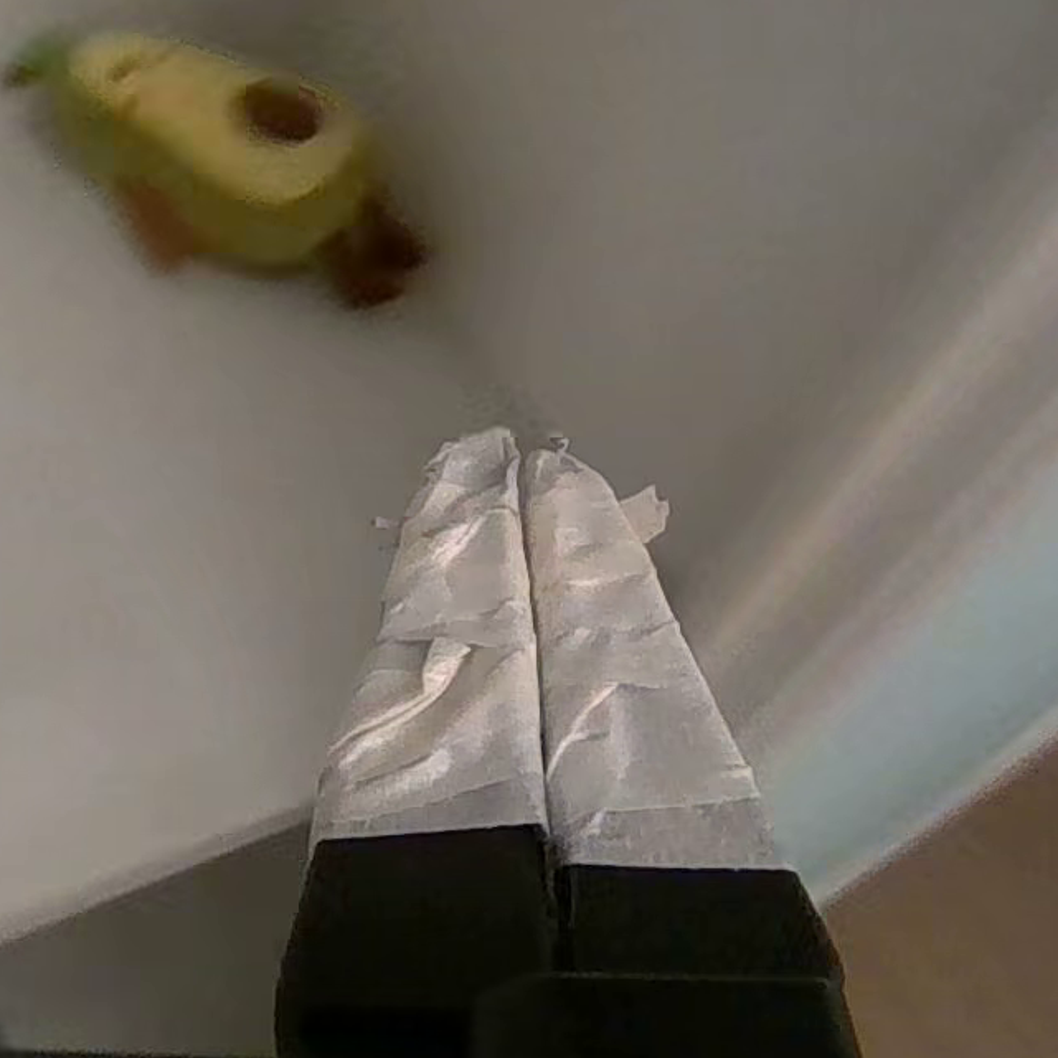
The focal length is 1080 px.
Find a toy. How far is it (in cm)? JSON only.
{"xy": [253, 162], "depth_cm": 70.6}
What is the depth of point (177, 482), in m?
0.572
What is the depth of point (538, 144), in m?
0.708
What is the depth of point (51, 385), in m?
0.602
